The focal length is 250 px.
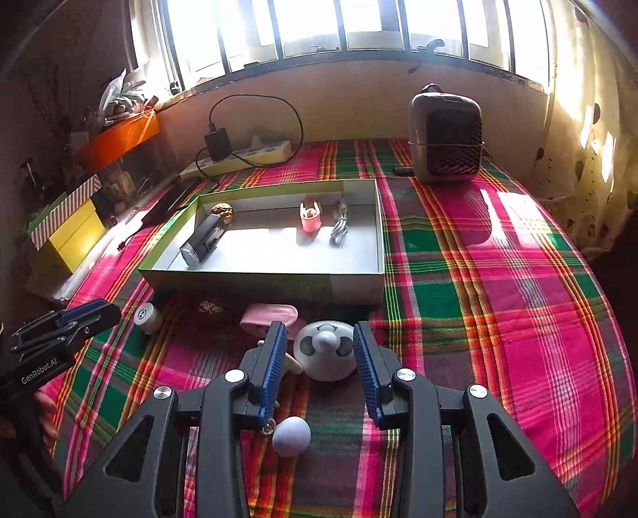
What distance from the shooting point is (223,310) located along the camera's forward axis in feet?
0.594

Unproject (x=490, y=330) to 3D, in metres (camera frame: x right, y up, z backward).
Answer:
(0.134, -0.049, -0.150)

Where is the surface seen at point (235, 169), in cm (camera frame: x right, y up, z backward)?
(-17.0, 20.3, -46.4)

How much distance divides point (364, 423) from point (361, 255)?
14.8 cm

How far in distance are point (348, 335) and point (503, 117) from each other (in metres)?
0.636

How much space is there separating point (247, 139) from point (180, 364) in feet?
1.804

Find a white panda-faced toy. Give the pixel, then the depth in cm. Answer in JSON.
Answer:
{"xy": [327, 351], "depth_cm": 14.6}

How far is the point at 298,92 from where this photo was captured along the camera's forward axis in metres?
0.448

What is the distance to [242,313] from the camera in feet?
0.653

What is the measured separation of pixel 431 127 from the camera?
0.840 ft

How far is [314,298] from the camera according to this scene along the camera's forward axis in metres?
0.190

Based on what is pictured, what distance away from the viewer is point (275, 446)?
0.105 metres

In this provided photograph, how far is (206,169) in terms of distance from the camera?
462 mm

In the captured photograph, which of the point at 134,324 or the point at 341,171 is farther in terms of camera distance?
the point at 341,171

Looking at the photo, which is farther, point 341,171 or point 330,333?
point 341,171

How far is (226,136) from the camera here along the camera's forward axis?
46.1 cm

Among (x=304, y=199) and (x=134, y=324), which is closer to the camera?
(x=134, y=324)

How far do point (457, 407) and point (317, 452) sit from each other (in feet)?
0.313
